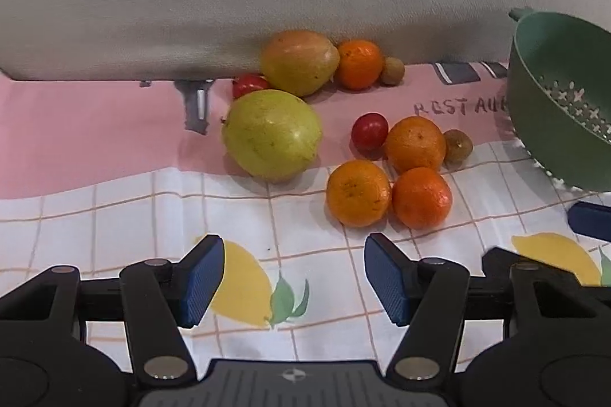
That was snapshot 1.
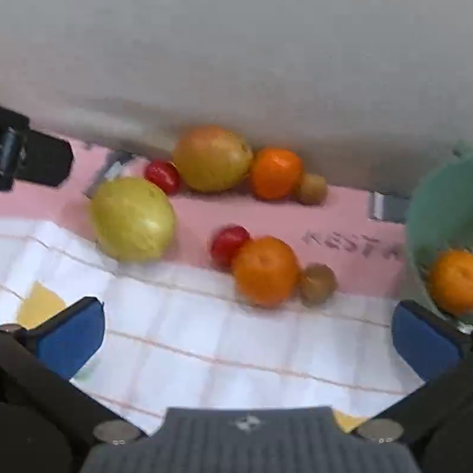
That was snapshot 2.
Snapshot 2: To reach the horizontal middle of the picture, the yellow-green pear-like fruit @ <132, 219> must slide right.
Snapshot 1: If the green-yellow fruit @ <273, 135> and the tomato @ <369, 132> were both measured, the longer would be the green-yellow fruit.
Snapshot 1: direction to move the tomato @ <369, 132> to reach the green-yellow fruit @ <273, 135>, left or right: left
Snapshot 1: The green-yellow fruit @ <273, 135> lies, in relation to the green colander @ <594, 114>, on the left side of it in the image.
